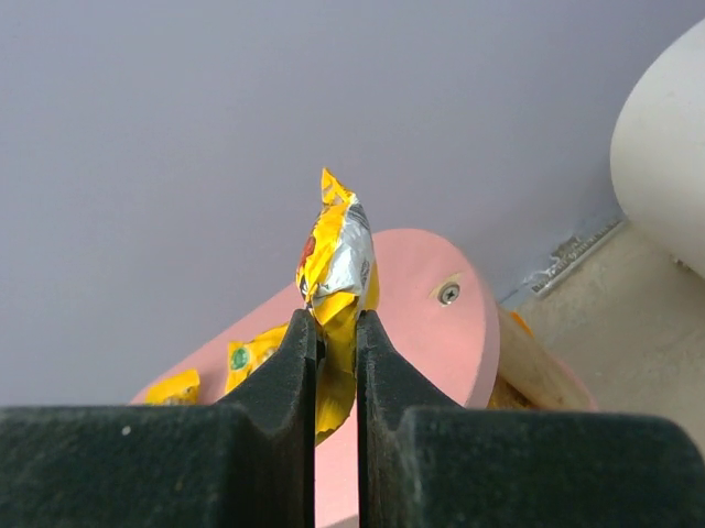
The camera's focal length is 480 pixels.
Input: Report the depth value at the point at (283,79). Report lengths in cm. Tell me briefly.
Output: Close to 46.1 cm.
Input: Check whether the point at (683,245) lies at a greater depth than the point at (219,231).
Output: no
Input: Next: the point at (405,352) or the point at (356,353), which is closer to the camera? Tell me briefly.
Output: The point at (356,353) is closer to the camera.
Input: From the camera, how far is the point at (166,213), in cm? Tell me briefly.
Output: The depth is 50.9 cm.
